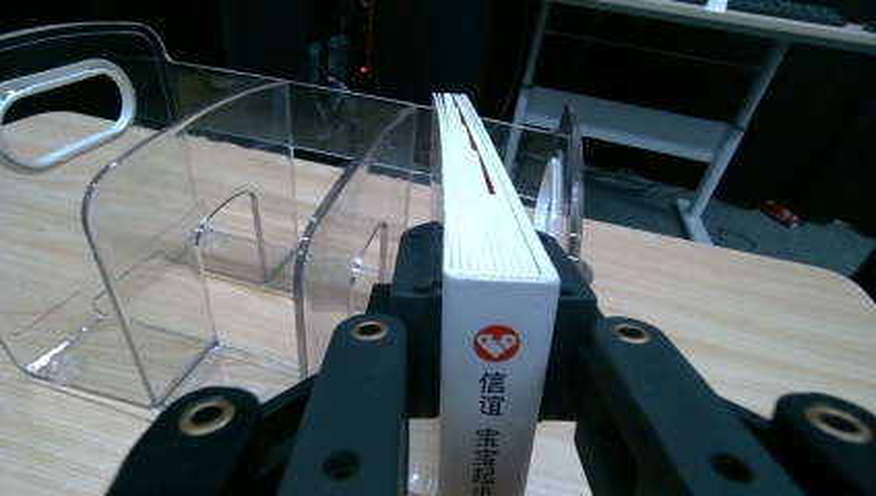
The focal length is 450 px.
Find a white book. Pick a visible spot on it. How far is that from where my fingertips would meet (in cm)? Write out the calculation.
Where the fingertips would meet: at (472, 274), depth ≈ 11.2 cm
White book: at (501, 284), depth ≈ 6.9 cm
Ahead = object depth − fingertip depth = 6.9 − 11.2 = -4.3 cm
Right of the fingertips ≈ 0.1 cm
Down from the fingertips ≈ -0.1 cm
Straight-line distance = √(ahead² + right² + down²) = √((-4.3)² + 0.1² + (-0.1)²) = 4.3 cm
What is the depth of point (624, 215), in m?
1.724
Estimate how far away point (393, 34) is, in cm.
150.1
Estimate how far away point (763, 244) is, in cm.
168.2
